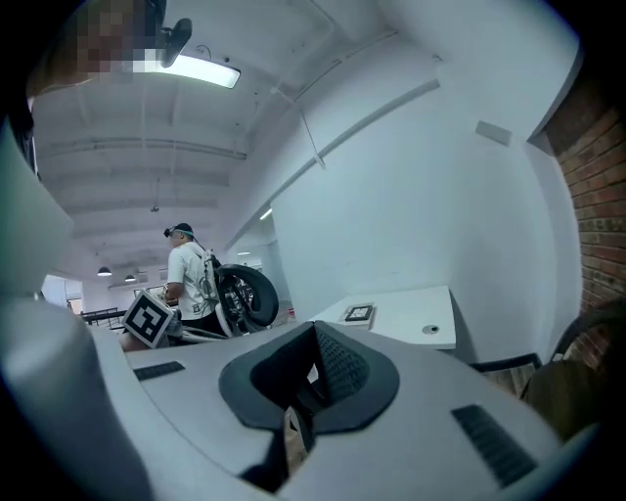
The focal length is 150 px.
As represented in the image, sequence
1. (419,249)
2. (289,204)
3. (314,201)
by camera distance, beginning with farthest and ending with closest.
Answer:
(289,204), (314,201), (419,249)

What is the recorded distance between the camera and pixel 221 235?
3947 millimetres

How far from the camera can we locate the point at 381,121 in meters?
0.909

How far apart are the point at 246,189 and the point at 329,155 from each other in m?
1.854

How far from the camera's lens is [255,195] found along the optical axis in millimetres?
2274

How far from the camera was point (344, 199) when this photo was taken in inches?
49.43

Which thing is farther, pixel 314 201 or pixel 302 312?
pixel 302 312

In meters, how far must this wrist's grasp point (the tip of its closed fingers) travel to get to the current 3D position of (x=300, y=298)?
1.830

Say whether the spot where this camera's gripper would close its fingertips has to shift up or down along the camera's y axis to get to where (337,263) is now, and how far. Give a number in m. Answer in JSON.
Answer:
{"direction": "down", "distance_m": 0.082}

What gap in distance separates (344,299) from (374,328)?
1.886 feet

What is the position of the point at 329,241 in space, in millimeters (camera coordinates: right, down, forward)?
(143, -82, 1430)

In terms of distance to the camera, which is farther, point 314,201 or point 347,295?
point 314,201

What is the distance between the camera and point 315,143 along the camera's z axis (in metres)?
1.357

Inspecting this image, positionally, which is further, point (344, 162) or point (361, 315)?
point (344, 162)

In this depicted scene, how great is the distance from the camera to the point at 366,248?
3.847ft

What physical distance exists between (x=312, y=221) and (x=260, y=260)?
13.444 ft

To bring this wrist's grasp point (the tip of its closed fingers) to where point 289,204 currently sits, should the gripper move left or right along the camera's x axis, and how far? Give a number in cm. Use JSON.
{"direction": "left", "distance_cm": 31.1}

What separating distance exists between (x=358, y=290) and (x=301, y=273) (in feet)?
2.449

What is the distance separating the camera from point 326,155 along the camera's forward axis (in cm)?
132.6

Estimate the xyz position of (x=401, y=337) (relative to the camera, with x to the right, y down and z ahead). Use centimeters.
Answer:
(34.4, 34.6, 48.4)

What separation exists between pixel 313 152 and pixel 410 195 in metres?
1.056

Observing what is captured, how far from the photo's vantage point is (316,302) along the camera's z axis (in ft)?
5.387

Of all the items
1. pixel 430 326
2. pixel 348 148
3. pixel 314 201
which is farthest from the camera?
pixel 314 201

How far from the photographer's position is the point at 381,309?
2.598ft

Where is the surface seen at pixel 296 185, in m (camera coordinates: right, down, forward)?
(-0.209, -0.760, 1.657)

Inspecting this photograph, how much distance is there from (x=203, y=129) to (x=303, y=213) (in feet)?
7.240

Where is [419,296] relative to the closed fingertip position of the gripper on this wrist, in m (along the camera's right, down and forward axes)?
(0.653, 0.240, 0.671)
